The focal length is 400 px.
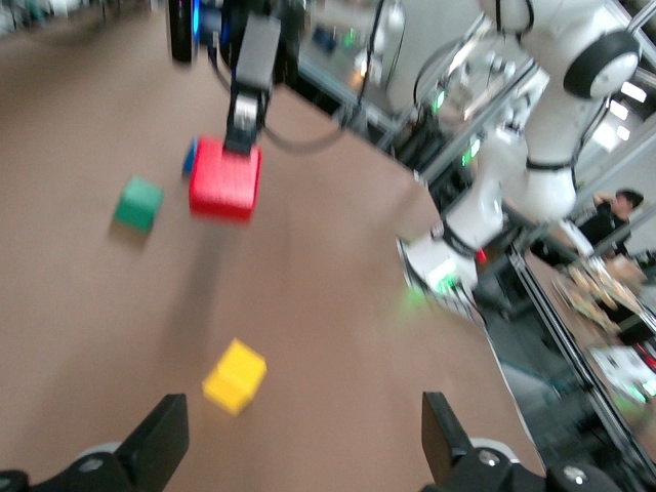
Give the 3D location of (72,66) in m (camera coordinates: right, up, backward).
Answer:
(-0.537, 0.382, -0.816)

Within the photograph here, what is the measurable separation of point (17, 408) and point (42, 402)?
0.061 ft

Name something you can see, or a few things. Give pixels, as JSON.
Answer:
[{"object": "red block", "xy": [223, 176]}]

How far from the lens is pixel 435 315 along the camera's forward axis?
38.03 inches

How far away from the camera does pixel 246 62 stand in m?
0.420

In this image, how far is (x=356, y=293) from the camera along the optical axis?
829mm

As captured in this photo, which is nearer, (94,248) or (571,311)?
(94,248)

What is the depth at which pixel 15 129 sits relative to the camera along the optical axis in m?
0.609

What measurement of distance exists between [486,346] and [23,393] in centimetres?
93.8

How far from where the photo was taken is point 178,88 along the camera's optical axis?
1022 mm

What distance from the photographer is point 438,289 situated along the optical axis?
3.524ft

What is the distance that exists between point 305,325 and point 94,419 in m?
0.342

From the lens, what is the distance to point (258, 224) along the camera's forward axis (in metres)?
0.802

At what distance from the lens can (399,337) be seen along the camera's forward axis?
0.808 meters

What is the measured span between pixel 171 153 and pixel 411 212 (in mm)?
859

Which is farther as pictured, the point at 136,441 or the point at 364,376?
the point at 364,376

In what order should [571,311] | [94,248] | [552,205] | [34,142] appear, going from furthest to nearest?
[571,311] > [552,205] > [34,142] > [94,248]

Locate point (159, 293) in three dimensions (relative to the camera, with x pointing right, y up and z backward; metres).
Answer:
(-0.237, -0.060, -0.546)
